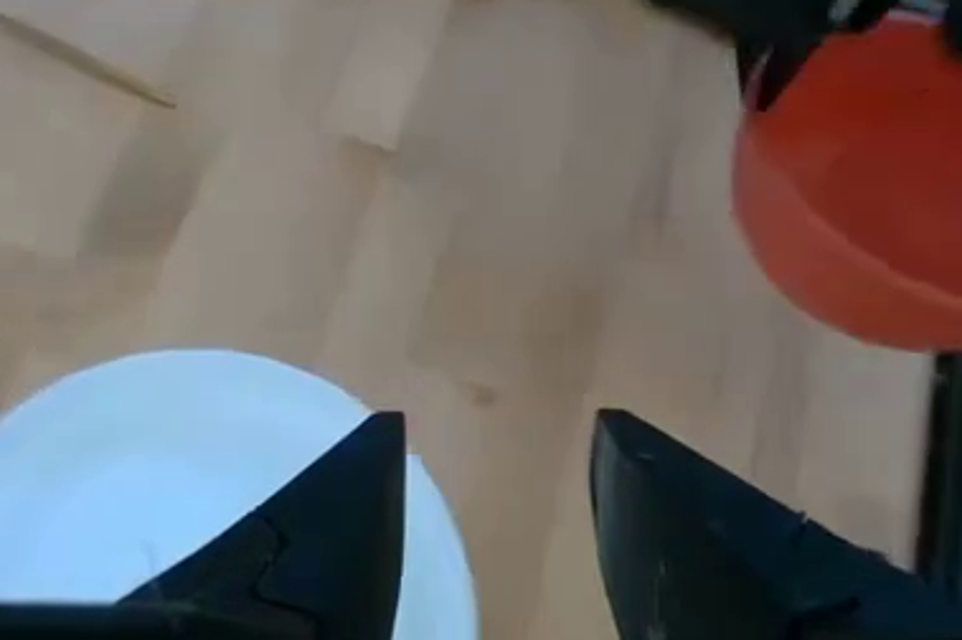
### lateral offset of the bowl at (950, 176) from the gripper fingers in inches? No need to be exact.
right 9

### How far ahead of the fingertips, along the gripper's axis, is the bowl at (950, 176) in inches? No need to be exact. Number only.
10

